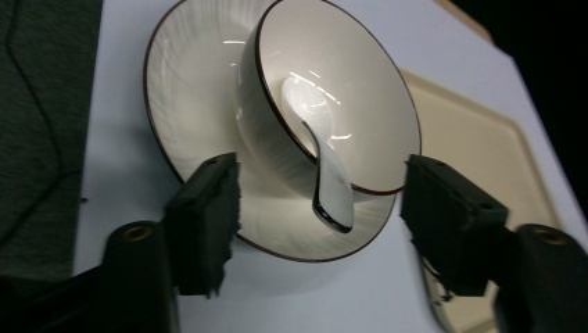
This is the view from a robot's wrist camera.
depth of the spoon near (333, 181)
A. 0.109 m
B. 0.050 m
A
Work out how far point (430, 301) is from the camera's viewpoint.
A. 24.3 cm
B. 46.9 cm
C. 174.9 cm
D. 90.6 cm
A
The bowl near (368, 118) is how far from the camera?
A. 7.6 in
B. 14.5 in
A
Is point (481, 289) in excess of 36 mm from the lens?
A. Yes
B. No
A
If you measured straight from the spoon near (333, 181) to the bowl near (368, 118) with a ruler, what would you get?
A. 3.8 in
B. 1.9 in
A
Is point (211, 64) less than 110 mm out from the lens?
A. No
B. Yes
A
